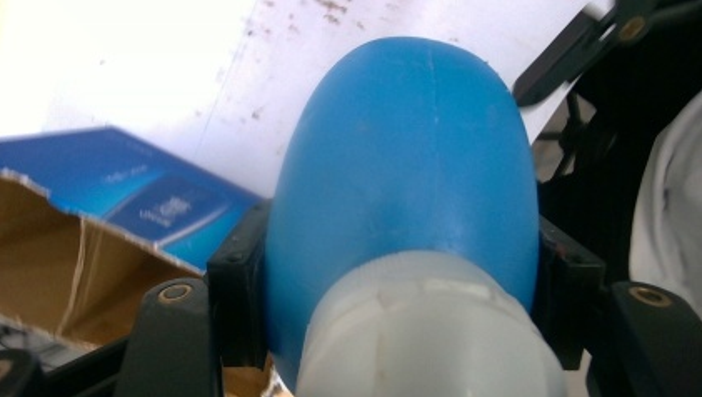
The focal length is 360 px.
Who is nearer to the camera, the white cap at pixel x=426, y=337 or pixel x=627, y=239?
white cap at pixel x=426, y=337
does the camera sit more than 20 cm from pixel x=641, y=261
Yep
